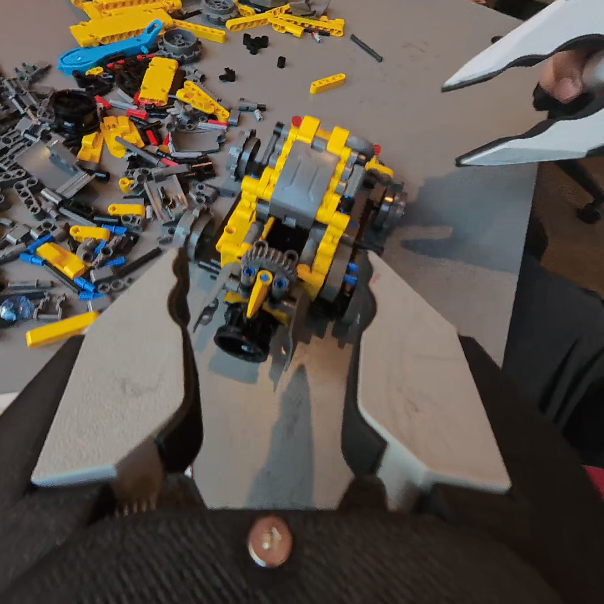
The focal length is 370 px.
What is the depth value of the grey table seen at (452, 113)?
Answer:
36.8 centimeters
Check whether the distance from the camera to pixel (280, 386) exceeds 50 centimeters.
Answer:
no
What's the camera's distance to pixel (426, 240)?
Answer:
29.0 centimeters
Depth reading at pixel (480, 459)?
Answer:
6.8 centimeters
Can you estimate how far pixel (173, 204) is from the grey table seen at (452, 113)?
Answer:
29.1 centimeters
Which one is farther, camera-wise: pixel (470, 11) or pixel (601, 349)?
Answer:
pixel (470, 11)
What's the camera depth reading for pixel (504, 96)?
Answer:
39.6 centimeters
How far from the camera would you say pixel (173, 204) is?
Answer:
24.8 centimeters
